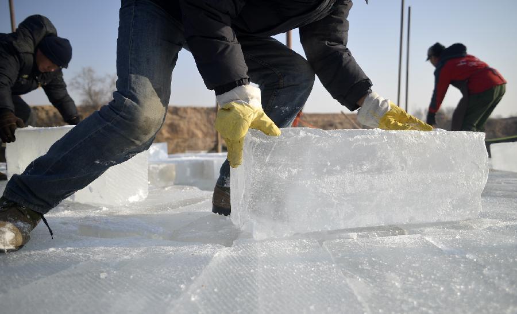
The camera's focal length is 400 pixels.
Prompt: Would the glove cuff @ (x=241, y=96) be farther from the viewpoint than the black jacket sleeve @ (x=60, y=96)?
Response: No.

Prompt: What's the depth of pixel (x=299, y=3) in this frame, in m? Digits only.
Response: 1.20

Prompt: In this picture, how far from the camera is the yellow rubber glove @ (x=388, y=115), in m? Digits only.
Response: 1.37

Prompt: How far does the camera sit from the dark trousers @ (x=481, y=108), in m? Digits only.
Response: 3.20

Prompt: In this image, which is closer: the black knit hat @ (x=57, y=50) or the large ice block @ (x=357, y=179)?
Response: large ice block

